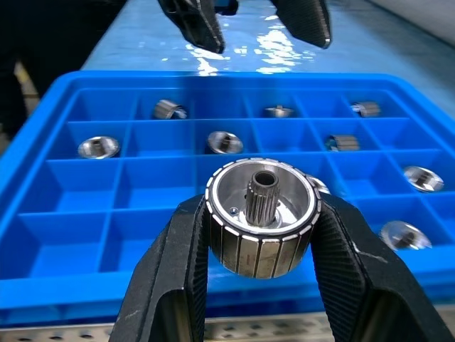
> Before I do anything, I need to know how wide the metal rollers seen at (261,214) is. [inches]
1.3in
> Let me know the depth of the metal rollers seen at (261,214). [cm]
8.3cm
